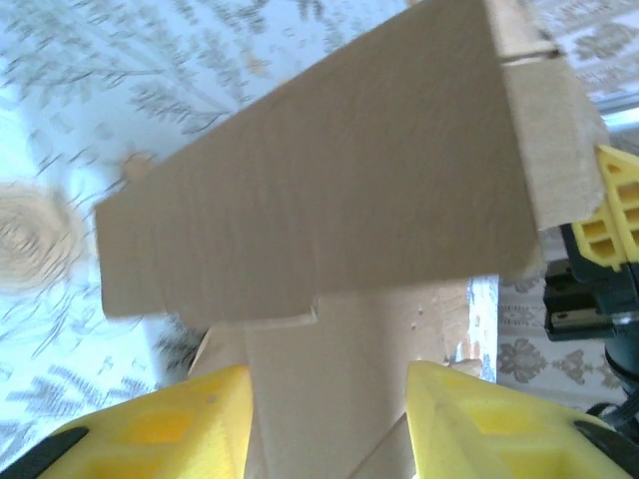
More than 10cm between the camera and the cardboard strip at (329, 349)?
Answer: Yes
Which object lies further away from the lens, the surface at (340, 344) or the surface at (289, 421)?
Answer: surface at (340, 344)
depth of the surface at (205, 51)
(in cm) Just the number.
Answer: 20.8
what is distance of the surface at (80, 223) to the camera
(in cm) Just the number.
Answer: 15.5
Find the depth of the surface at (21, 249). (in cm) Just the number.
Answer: 14.0
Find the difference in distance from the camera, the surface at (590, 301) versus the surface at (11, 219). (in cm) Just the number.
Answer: 9.0
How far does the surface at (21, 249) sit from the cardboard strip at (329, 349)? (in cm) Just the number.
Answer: 19.1
